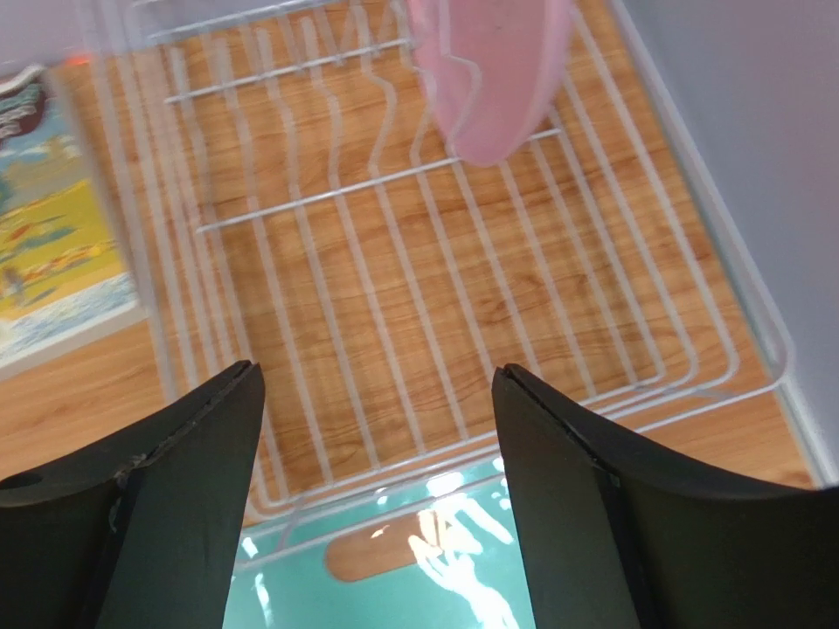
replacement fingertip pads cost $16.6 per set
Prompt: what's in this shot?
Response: Two dark gripper fingers hover over a white wire dish rack holding a pink plate-like item, on a wood-grain surface with a colourful boxed or book-like item to the left and a shiny teal item below.

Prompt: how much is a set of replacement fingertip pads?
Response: $16.6 per set

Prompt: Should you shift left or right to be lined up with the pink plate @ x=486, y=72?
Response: right

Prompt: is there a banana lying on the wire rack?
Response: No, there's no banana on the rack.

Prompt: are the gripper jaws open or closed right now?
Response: Open

